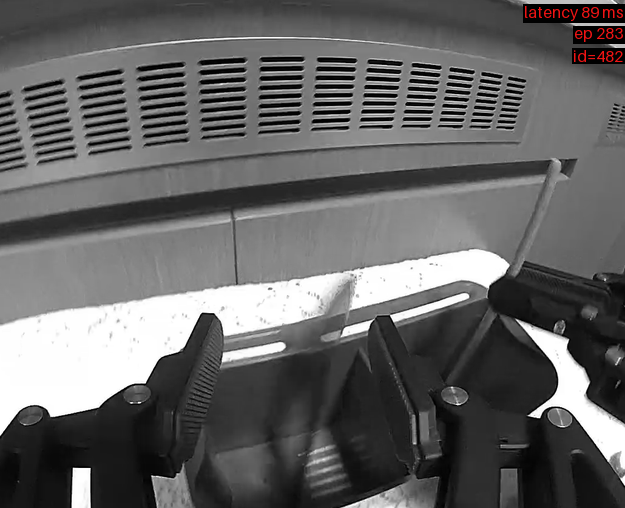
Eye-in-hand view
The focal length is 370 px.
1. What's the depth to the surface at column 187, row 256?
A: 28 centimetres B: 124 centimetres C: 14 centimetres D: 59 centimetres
A
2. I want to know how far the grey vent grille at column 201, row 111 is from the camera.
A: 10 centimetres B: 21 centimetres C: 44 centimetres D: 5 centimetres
B
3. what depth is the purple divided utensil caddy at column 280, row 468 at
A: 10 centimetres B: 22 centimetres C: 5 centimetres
B
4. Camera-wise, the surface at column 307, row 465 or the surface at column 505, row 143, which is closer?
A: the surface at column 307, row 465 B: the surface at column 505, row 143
A
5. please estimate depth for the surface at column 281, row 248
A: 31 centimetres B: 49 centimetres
A
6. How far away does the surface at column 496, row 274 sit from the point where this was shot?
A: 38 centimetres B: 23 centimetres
A
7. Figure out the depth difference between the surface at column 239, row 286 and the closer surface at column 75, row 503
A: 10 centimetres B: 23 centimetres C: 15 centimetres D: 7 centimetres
C
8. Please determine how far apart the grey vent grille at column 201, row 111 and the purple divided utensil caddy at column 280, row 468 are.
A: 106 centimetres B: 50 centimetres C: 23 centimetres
C
